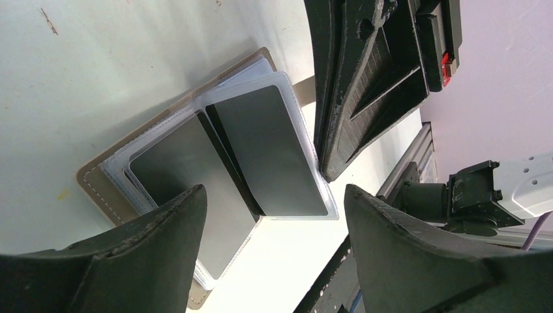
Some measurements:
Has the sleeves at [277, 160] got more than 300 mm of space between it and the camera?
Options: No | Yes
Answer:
No
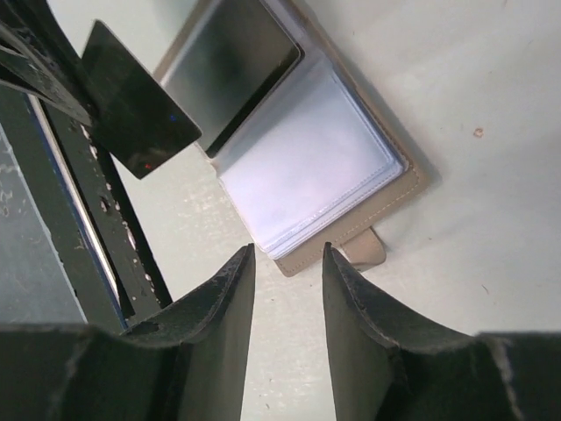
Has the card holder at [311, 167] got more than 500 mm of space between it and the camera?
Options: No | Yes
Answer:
No
